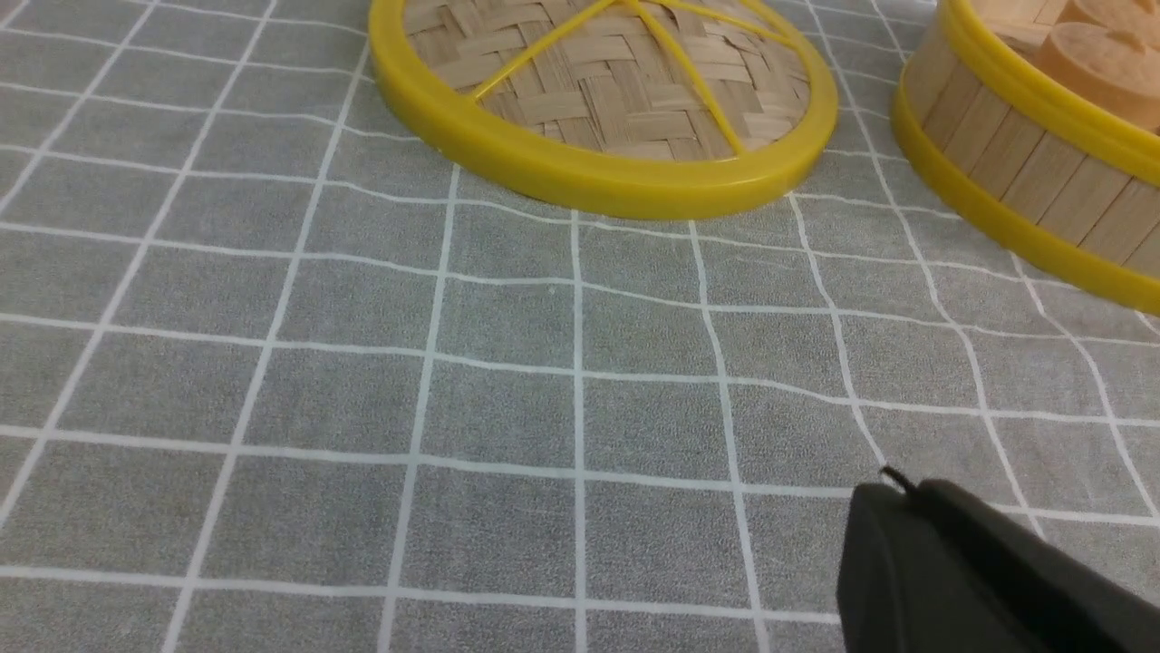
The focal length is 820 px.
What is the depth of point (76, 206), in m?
0.279
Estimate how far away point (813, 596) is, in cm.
22.7
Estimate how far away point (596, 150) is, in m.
0.328
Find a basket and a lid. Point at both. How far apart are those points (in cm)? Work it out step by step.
Basket: pixel (1014, 162), depth ≈ 35.0 cm
Lid: pixel (599, 86), depth ≈ 34.6 cm
Offset in the image plane ≈ 17.9 cm
Depth offset = 35.0 - 34.6 = 0.4 cm
Straight-line distance = √(offset in the image plane² + depth offset²) = √(17.9² + 0.4²) = 17.9 cm
